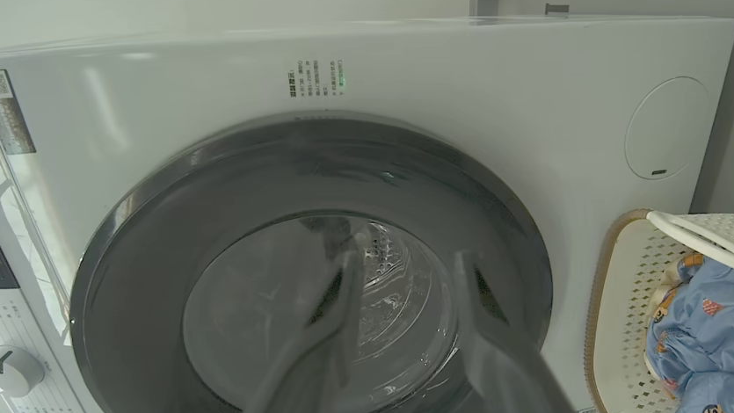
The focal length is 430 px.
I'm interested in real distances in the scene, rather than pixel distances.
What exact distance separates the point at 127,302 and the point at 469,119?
35.0 cm

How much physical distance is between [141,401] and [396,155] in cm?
36.2

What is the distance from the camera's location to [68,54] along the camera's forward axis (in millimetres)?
345

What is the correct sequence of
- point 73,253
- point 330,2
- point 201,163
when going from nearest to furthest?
point 201,163
point 73,253
point 330,2

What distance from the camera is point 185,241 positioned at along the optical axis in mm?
376

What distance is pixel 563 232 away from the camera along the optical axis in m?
0.474

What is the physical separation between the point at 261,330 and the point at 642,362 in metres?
0.484

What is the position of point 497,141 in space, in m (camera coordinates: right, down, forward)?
(0.124, -0.063, 0.422)

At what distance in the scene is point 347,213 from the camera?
0.406 metres

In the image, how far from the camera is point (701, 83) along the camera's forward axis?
0.440m

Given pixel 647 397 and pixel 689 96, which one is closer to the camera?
pixel 689 96

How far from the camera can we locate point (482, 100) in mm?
406

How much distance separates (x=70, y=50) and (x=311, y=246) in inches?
10.13

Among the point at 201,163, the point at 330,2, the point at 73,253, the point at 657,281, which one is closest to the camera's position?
the point at 201,163

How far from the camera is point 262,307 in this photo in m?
0.484

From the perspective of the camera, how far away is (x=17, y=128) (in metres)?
0.360

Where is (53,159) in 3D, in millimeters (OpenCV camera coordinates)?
(-256, -38, 372)

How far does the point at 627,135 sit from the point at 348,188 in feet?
0.969

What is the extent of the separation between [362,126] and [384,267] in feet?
0.672

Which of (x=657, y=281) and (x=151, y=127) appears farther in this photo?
(x=657, y=281)

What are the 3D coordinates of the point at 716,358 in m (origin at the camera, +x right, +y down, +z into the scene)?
(0.362, 0.156, 0.413)

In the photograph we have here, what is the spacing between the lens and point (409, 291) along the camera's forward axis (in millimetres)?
522
